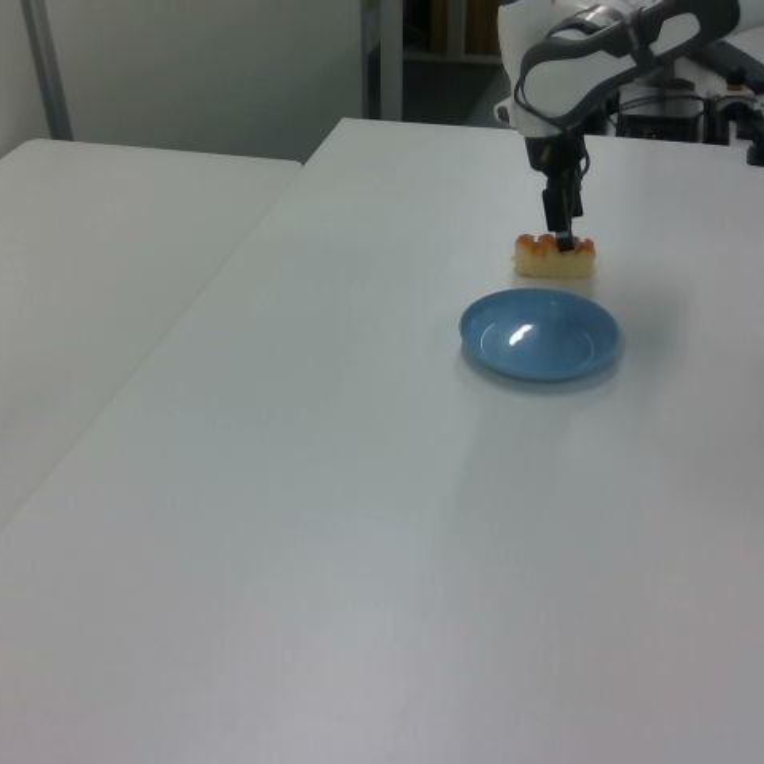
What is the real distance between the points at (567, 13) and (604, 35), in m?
0.130
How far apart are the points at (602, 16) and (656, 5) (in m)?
0.128
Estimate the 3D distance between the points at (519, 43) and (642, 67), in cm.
19.8
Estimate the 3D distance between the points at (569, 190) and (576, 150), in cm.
5.7
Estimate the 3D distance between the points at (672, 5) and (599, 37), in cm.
8.5
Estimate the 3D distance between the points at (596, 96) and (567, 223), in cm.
23.3
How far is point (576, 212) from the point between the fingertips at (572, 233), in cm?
4.4
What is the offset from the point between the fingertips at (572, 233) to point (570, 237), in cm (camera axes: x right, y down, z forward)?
-1.7, 1.4, -4.9
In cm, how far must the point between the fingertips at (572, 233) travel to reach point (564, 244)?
5.9
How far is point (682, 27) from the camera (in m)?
0.998
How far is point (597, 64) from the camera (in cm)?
106.7
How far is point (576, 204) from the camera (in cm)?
140.1
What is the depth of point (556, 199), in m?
1.285
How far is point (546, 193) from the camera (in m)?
1.288
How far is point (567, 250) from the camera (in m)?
1.349
